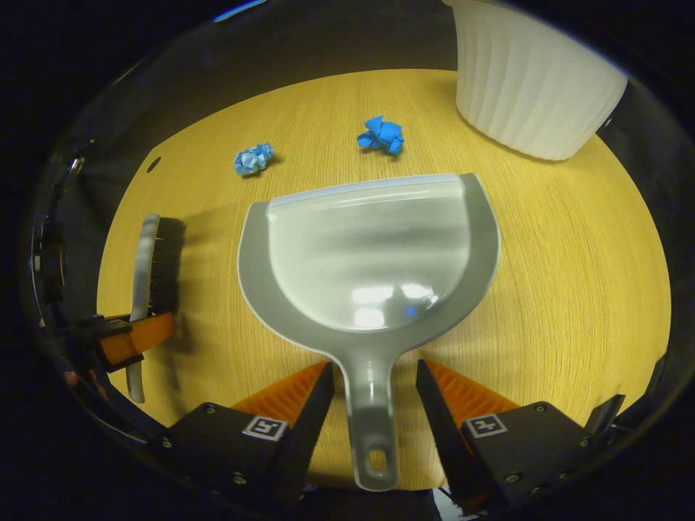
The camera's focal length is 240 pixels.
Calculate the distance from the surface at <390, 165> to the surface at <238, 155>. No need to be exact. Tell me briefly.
Close to 149 mm.
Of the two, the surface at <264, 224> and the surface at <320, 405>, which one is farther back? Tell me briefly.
That would be the surface at <264, 224>.
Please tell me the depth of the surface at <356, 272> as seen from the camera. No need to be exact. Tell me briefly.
Roughly 159 mm from the viewpoint.
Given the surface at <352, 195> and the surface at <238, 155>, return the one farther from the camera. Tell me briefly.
the surface at <238, 155>
